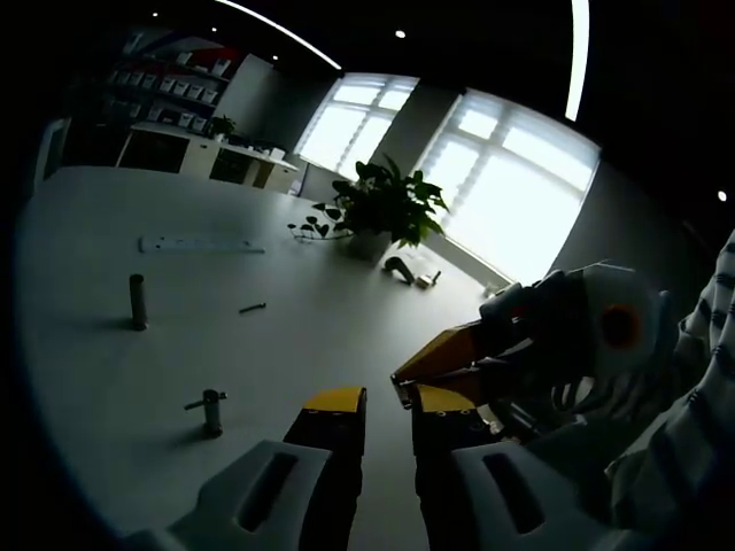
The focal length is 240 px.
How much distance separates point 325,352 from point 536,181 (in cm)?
251.8

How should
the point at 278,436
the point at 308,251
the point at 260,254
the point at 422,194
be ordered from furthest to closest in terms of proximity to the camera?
the point at 422,194, the point at 308,251, the point at 260,254, the point at 278,436

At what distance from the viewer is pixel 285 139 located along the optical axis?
3755mm

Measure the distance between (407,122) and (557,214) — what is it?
2.005 metres

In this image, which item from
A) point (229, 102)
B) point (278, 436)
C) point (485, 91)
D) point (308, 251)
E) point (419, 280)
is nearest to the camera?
point (278, 436)

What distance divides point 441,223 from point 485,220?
465 millimetres

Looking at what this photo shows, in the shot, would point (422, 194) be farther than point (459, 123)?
No

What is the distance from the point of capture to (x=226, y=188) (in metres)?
0.745

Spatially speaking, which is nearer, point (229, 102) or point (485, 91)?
point (485, 91)

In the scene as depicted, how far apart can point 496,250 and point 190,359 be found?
2.423 meters

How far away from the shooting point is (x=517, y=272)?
6.873 feet

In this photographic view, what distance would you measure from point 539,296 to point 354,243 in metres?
0.762

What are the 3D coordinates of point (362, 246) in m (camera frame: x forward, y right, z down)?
(0.841, -0.075, -0.119)

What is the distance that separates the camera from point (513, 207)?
6.802ft

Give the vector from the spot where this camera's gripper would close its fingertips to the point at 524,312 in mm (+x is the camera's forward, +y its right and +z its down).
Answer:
(16, 83, -38)

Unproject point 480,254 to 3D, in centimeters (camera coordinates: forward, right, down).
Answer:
(226.9, 96.3, -25.9)

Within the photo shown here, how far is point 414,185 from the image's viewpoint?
2.592ft

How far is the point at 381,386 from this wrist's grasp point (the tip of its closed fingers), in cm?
24.4

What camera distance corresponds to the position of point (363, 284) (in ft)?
2.126

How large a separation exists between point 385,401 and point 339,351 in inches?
4.13

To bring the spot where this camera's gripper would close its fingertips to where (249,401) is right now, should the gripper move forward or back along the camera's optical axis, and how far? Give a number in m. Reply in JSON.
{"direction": "forward", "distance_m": 0.090}

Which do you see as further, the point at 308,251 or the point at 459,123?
the point at 459,123

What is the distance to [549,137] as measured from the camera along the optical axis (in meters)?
1.781

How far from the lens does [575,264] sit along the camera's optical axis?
5.829 feet

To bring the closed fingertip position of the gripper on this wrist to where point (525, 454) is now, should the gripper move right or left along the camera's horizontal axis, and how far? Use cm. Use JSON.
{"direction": "right", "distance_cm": 3.7}

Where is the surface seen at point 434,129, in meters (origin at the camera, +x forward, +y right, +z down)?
(2.333, 0.580, -1.723)

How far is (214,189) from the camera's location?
0.668 metres
